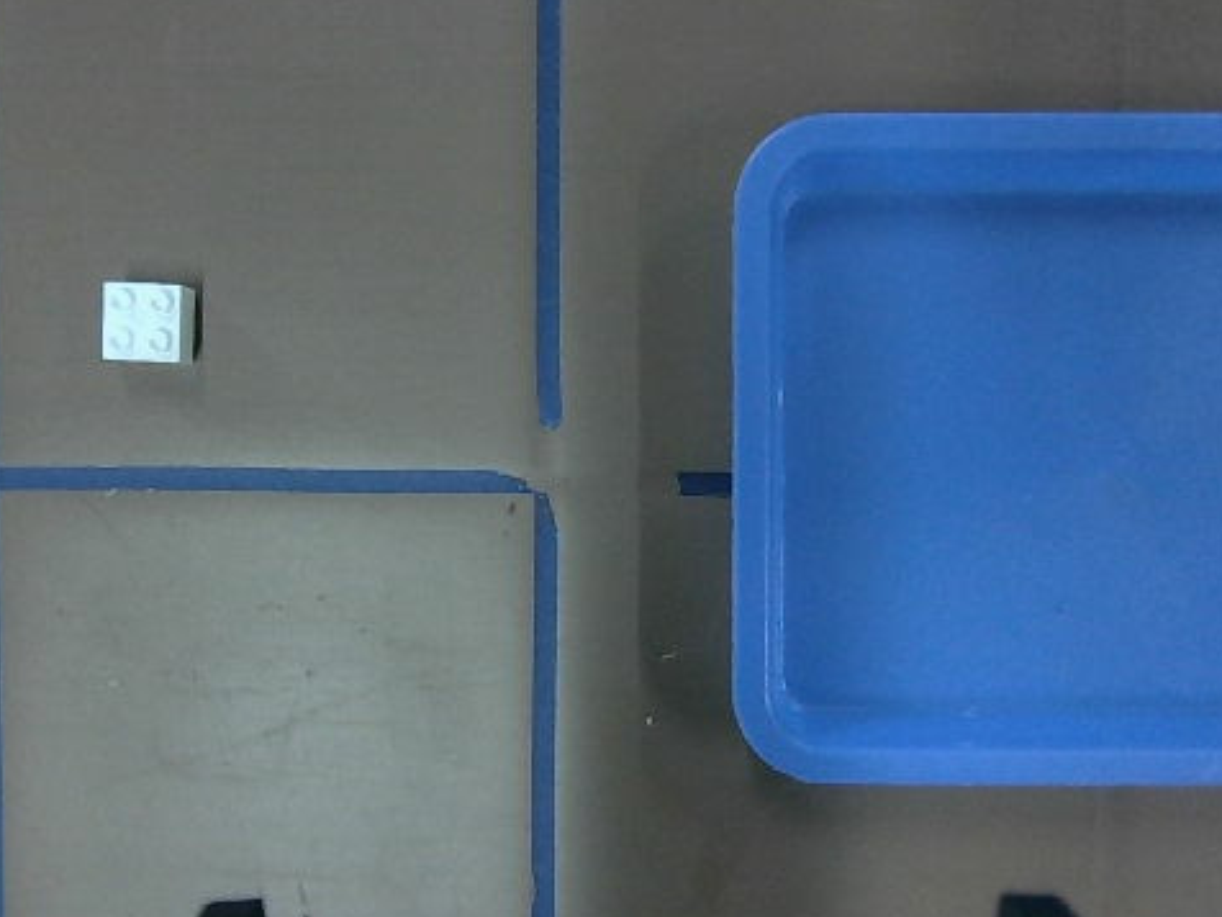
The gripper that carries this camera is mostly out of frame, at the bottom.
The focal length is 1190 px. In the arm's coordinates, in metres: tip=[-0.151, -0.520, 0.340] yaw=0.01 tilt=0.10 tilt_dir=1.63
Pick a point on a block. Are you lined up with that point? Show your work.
Block: pixel (147, 317)
Going straight down, the gripper lands at: (587, 607)
Error right in the image ≈ -0.181 m
Error up in the image ≈ 0.126 m
Image right, in the arm's axes = (cos(yaw), sin(yaw)) = (cos(0.01), sin(0.01)) = (1.000, 0.010)
Image up, in the arm's axes = (-sin(yaw), cos(yaw)) = (-0.010, 1.000)
Move = error right * image right + error up * image up = -0.181 * (1.000, 0.010) + 0.126 * (-0.010, 1.000) = (-0.182, 0.124) m
Target = tip + move = (-0.151, -0.520) + (-0.182, 0.124) = (-0.333, -0.396) m
Distance to move = sqrt((-0.182)^2 + 0.124^2) = 0.220 m
Lined up (within 0.02 m)? 0.220 >= 0.02, so no
